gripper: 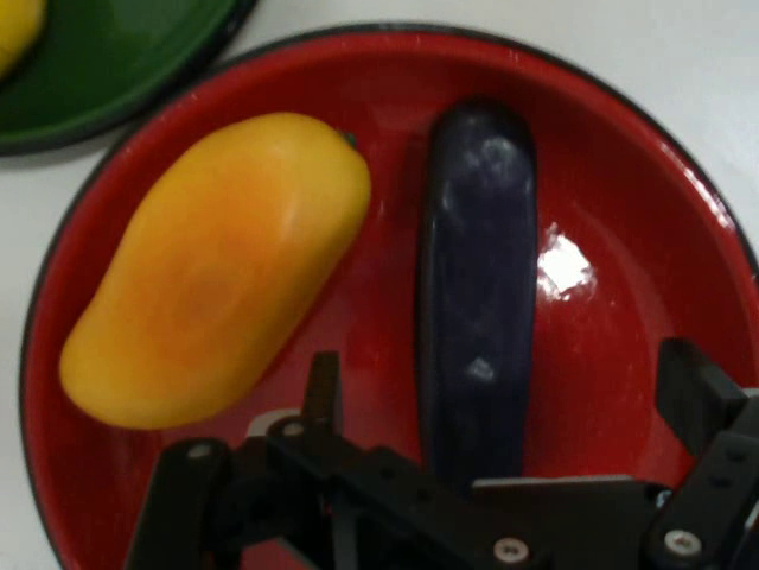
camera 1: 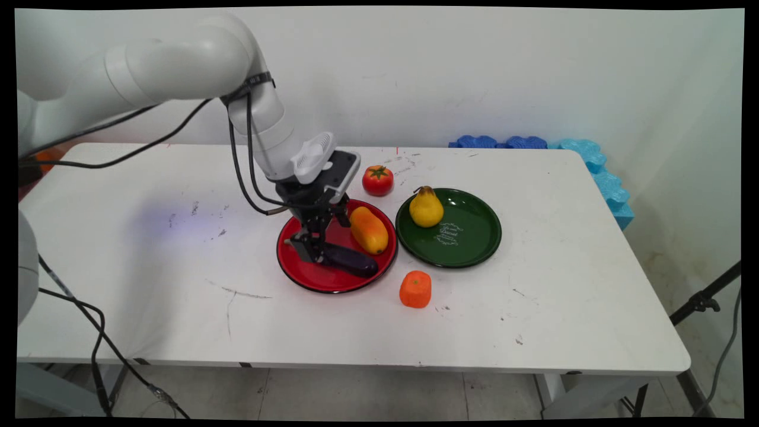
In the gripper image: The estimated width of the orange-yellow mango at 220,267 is 6.0 centimeters.
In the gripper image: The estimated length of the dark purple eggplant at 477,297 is 11.7 centimeters.
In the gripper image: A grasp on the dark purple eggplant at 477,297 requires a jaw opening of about 3.6 centimeters.
